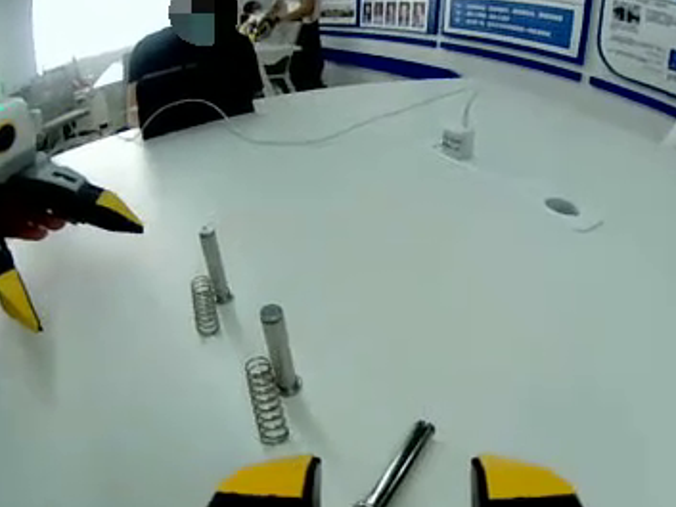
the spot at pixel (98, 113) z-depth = 3.60 meters
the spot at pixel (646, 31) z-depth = 1.33 meters
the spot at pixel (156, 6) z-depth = 3.48 meters
